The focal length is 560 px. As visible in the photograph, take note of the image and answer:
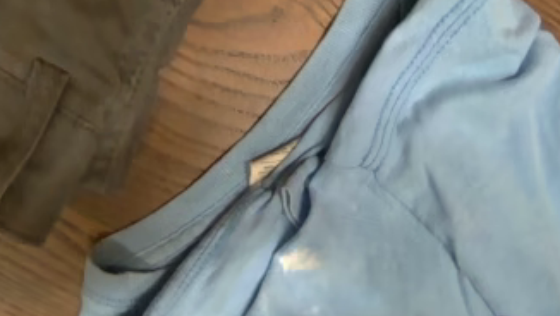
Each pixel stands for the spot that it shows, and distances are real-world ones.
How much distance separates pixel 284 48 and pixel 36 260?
143mm

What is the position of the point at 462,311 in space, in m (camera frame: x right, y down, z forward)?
(0.087, 0.074, 0.284)

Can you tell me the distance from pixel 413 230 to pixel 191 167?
0.354ft

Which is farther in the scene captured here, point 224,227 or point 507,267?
point 507,267

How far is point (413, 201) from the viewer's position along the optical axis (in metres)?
0.267

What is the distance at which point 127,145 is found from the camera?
0.199 meters

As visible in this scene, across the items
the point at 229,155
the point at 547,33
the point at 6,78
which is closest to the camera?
the point at 6,78

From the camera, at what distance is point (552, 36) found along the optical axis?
26.8 cm

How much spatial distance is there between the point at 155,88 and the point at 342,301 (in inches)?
5.13

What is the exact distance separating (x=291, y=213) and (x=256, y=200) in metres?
0.017

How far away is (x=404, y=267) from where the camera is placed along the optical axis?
0.272 meters

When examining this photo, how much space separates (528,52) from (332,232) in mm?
123

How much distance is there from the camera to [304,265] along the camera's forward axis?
0.258m

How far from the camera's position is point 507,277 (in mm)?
286

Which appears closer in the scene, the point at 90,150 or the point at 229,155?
the point at 90,150

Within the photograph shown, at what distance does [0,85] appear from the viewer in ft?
0.483

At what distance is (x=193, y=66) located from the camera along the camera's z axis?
0.238m

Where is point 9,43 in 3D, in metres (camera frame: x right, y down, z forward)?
(-0.075, -0.032, 0.147)

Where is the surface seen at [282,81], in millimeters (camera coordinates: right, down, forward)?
(0, -34, 247)

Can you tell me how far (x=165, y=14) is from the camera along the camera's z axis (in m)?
0.164

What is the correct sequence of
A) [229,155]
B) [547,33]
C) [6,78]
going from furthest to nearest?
[547,33], [229,155], [6,78]

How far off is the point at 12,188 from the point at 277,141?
12.6 cm

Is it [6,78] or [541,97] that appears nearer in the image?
[6,78]
